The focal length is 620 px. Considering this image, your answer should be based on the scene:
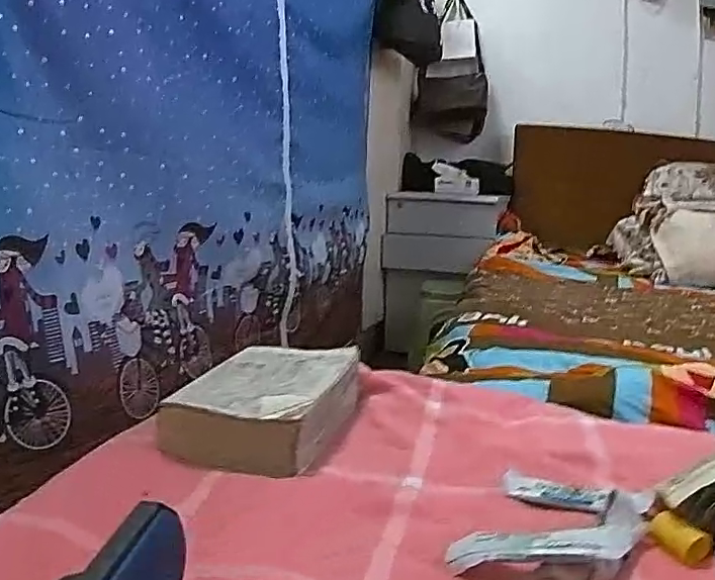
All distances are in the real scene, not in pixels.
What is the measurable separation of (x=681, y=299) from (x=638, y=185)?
89.0cm

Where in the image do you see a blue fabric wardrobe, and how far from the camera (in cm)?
(101, 147), 77.7 cm

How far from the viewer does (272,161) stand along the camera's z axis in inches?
48.04

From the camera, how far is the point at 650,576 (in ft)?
0.719

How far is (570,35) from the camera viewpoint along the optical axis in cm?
241.8

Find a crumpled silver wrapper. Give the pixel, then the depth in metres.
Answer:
(541, 566), 0.218 metres

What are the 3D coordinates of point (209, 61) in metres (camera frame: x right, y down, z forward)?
(-0.257, -0.387, 0.986)

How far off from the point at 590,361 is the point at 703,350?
35.9 cm

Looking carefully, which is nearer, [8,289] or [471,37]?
[8,289]

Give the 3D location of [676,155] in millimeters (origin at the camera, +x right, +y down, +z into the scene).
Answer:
(1276, -574, 2258)

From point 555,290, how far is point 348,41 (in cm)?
88.6

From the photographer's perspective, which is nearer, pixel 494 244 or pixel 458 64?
pixel 494 244

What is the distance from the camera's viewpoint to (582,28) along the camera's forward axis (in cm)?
239.7

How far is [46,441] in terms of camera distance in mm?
706

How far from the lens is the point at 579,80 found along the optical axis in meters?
2.439

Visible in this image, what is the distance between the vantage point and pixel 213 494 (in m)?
0.302

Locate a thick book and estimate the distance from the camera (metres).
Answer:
[263, 406], 0.339 metres

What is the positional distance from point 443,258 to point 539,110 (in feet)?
2.806

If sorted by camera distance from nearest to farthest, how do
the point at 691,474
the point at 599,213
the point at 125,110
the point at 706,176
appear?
the point at 691,474, the point at 125,110, the point at 706,176, the point at 599,213

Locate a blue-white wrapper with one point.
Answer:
(556, 492)

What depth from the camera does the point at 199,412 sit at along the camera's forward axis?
338mm
